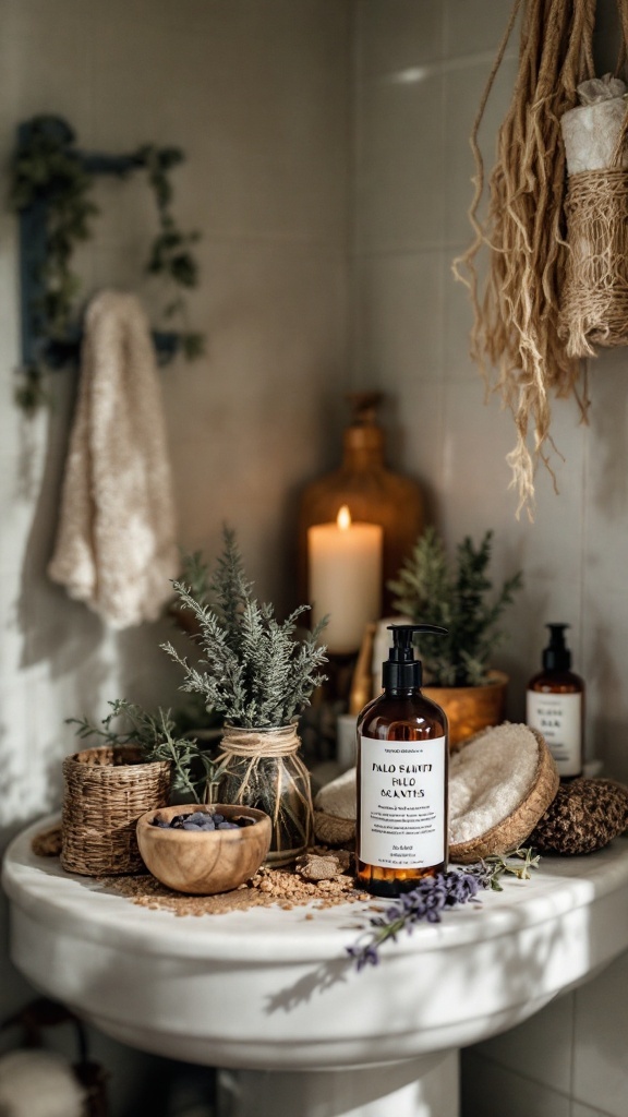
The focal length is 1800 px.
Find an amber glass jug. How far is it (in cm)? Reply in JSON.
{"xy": [363, 495], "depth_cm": 175.9}
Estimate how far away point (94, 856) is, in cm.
138.2
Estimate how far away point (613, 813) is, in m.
1.452
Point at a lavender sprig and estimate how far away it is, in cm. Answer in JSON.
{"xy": [436, 900], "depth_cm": 131.8}
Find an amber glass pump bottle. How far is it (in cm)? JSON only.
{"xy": [400, 777], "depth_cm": 132.7}
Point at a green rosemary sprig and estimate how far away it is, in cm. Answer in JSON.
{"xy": [249, 650], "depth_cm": 139.3}
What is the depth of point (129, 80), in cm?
167.3
